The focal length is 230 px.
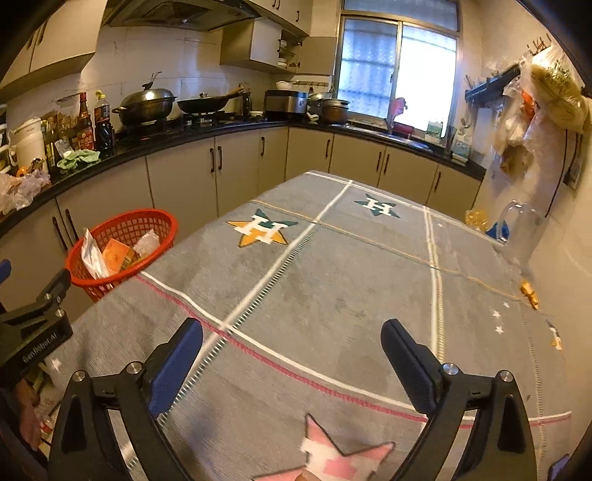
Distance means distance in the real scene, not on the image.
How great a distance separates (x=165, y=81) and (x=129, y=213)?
1.273 m

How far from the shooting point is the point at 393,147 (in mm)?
1248

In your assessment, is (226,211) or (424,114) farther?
(424,114)

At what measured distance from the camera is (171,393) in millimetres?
66

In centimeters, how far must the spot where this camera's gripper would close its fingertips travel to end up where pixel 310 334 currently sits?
8.5

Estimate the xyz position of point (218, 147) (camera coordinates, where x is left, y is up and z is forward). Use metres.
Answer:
(0.369, 0.547, 1.009)

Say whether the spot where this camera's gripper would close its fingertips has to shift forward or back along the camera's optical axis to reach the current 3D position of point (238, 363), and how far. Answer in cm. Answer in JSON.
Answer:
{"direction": "forward", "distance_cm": 4.1}

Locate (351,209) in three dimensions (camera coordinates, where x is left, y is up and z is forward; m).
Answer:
(-0.117, 0.091, 0.431)

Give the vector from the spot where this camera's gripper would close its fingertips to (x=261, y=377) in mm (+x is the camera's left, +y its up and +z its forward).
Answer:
(26, -62, 34)

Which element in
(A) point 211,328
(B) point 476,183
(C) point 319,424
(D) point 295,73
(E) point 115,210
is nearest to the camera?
(C) point 319,424

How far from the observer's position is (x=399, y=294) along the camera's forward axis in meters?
0.255

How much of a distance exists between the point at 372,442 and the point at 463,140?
78.23 inches

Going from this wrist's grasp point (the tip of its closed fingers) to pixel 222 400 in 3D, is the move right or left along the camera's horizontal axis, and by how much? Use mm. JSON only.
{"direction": "left", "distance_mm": 54}

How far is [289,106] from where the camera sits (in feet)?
4.570

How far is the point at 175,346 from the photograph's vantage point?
7.9 cm

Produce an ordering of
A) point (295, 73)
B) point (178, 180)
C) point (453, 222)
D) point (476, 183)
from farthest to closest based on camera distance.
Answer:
1. point (295, 73)
2. point (476, 183)
3. point (178, 180)
4. point (453, 222)

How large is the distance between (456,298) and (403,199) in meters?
0.349

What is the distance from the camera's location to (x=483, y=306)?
242 mm

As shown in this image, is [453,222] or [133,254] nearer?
[133,254]

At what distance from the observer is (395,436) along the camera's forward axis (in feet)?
0.404

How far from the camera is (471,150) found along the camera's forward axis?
1203 mm

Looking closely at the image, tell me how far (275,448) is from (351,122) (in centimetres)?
216.2

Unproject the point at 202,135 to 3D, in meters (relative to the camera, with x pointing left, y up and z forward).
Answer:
(0.413, 0.553, 0.879)

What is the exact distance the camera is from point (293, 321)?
21.3 centimetres

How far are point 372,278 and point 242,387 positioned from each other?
20.1 cm

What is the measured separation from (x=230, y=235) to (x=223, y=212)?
101.4 cm

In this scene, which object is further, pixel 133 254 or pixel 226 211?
pixel 226 211
